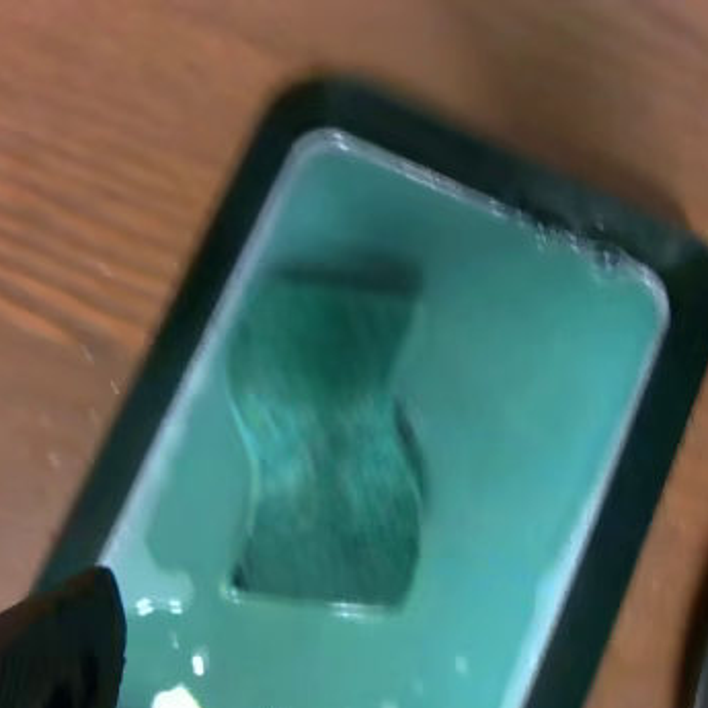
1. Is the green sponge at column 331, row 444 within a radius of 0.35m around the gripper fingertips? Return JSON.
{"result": true}
